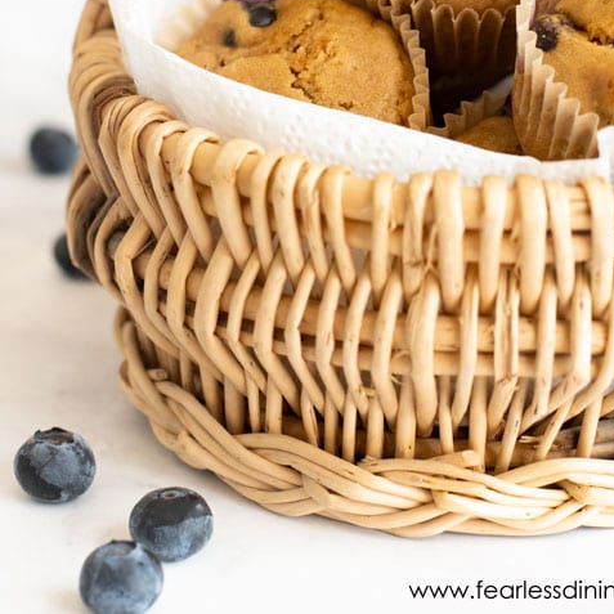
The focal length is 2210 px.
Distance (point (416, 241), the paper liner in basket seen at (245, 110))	4.8 cm
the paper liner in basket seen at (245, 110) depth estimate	44.3 cm
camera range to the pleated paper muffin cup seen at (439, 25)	50.4 cm
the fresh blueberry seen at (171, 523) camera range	44.2 cm
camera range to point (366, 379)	44.7 cm
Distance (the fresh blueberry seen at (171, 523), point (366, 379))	4.8 cm
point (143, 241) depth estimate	45.9 cm
